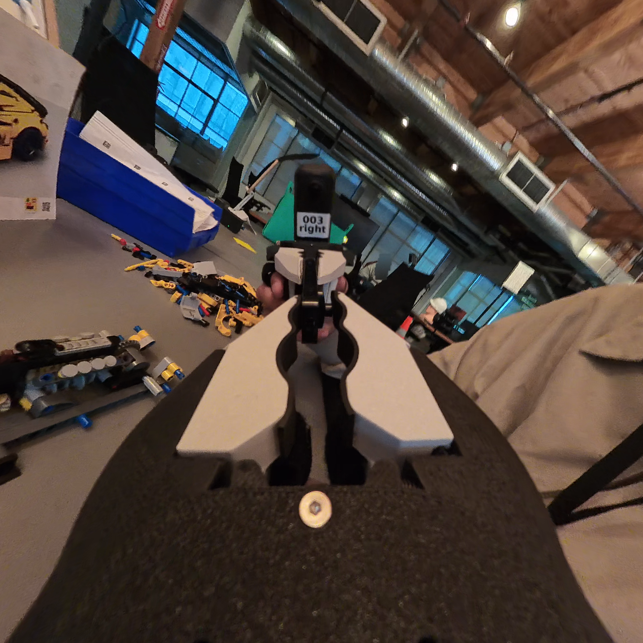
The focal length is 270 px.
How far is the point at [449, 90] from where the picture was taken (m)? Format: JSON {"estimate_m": 3.48}
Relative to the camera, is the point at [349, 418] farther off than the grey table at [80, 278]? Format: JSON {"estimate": false}
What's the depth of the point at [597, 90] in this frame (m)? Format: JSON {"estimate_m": 2.57}
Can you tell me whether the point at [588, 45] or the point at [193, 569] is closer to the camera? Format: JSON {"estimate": "point at [193, 569]"}
